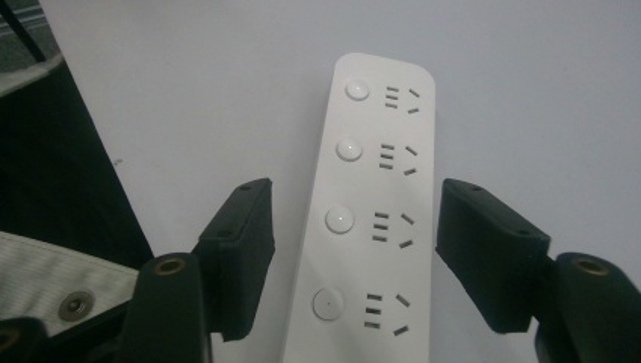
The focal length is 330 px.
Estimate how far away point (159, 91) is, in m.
0.222
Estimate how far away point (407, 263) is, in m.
0.167
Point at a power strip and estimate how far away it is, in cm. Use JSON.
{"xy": [371, 220], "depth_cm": 17.4}
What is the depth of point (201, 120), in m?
0.218
